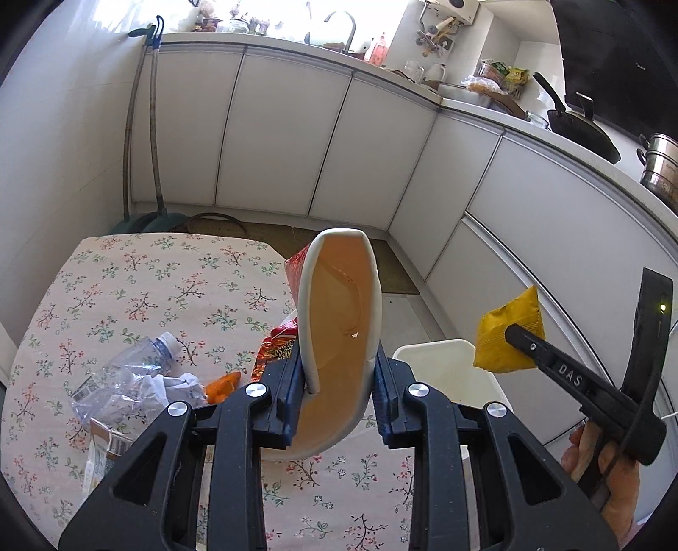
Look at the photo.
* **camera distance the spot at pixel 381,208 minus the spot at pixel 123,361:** 36.9 in
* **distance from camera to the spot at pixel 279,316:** 16.4 in
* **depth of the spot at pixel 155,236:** 17.2 in
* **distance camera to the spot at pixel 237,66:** 25.0 in
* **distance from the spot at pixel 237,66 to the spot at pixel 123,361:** 36.6 in
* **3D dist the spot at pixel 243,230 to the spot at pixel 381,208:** 24.8 in
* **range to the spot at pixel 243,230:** 41.0 in
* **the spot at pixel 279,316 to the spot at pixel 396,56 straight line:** 62.9 in
